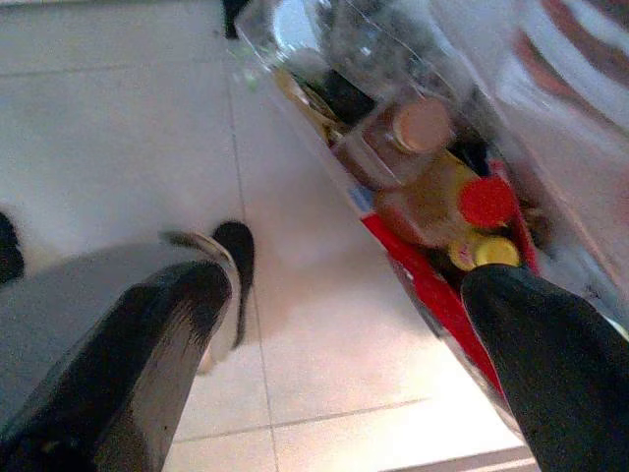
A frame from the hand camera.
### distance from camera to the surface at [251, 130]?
It's 609 millimeters away.

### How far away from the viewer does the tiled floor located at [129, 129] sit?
Approximately 596 millimeters.

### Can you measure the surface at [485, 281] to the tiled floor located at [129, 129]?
About 618 millimeters apart.

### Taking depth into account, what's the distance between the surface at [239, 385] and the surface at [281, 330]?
About 113 millimeters.

